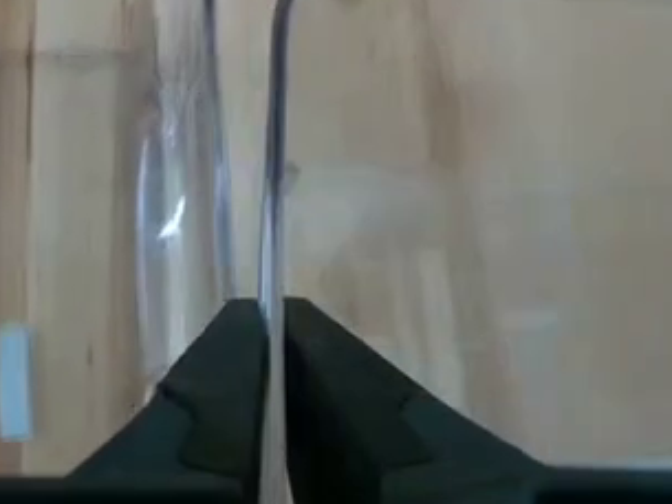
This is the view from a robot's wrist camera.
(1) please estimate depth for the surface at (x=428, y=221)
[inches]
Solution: Depth: 9.5 in.
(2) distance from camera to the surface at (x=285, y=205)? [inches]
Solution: 9.2 in from the camera.
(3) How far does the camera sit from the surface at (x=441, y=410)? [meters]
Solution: 0.074 m.
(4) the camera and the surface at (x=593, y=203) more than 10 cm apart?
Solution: yes
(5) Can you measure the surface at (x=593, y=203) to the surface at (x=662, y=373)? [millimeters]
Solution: Estimated: 56 mm.
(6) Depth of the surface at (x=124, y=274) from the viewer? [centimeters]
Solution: Around 22.1 cm.
